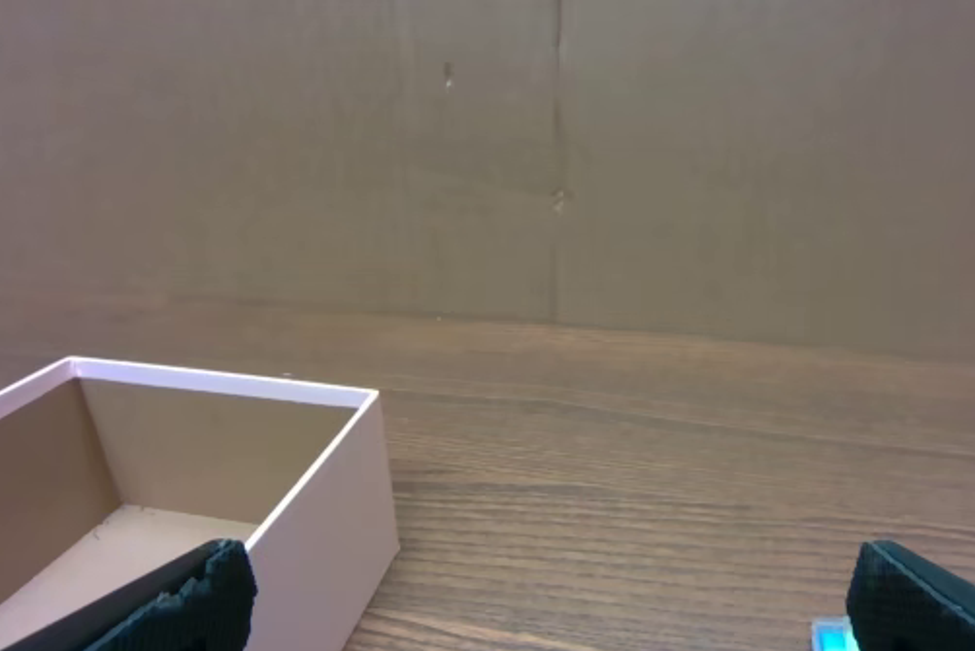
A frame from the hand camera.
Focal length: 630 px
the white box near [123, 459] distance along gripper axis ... 23.9cm
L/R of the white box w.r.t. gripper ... left
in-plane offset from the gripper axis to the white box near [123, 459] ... left: 25.3cm and down: 14.6cm
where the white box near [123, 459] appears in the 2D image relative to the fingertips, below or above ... above
